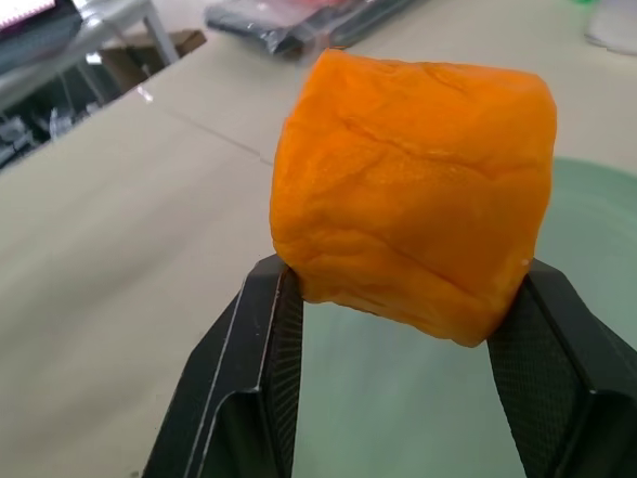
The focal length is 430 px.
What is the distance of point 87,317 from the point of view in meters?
0.297

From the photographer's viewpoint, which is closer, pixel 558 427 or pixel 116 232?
pixel 558 427

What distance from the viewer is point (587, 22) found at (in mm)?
351

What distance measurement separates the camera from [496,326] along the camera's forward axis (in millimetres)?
75

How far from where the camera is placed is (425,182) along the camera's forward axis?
6.8 centimetres

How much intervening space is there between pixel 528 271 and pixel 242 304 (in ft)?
0.164

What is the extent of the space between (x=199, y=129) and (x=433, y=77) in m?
0.408

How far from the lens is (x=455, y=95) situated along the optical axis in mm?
72

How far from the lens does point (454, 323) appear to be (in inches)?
2.87

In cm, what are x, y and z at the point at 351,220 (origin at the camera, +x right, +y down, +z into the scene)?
(0.6, -0.3, 7.1)

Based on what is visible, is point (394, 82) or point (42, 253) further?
point (42, 253)

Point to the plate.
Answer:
(600,240)

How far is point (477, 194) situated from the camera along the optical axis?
0.222 feet

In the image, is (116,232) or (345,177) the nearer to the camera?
(345,177)

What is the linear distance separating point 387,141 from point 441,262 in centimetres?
2.2

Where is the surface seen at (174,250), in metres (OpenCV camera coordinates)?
(-0.108, 0.009, 0.321)

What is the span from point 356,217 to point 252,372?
0.096ft

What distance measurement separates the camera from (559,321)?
65 mm
